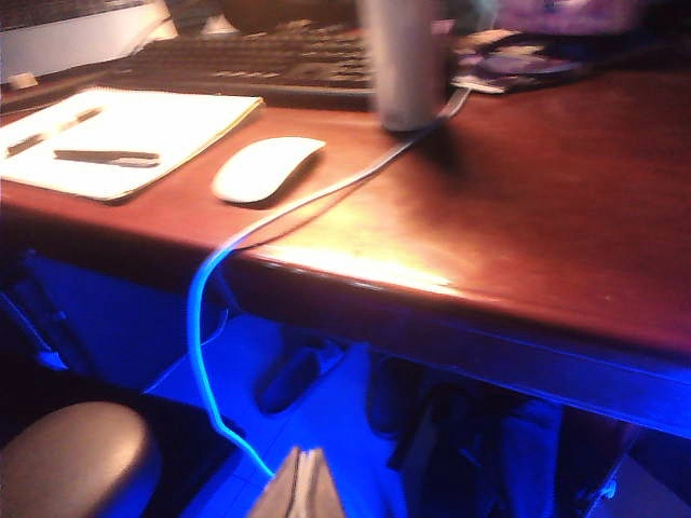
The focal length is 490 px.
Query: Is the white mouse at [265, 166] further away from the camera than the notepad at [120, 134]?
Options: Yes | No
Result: No
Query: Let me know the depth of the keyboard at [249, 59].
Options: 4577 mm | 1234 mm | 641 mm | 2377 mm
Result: 641 mm
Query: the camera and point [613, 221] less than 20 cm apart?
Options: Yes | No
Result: No
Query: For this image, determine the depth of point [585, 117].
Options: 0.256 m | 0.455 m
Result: 0.455 m
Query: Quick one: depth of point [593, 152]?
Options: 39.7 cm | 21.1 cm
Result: 39.7 cm
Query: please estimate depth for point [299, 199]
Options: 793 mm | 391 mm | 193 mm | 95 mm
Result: 391 mm
